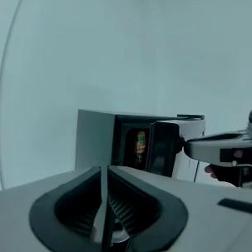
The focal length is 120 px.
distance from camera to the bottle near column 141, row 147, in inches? The bottle near column 141, row 147 has a depth from the camera of 22.3 inches.
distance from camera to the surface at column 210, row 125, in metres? Seen from the camera, the surface at column 210, row 125 lies at a depth of 0.760 metres.
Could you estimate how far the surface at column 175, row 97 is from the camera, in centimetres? The surface at column 175, row 97 sits 86.7 centimetres from the camera.
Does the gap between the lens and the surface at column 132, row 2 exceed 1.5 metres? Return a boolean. false
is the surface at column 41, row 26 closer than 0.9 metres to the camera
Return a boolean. true
